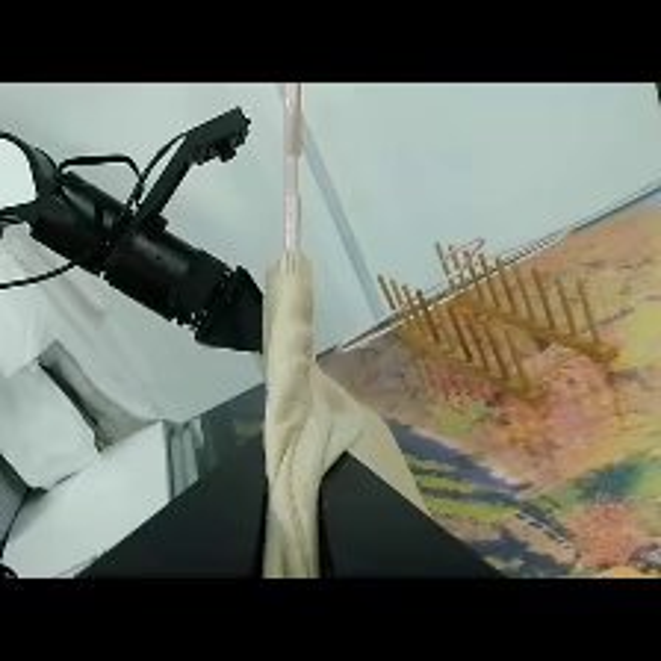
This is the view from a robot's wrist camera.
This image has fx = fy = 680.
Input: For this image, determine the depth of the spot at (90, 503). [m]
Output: I'd say 1.091 metres.
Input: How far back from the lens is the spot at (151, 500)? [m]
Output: 1.011 metres, roughly.
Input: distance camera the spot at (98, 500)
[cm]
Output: The spot at (98, 500) sits about 108.6 centimetres away.
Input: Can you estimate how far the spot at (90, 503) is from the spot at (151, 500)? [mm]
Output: 142 millimetres or so.
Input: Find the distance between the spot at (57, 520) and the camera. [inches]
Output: Around 42.5 inches.
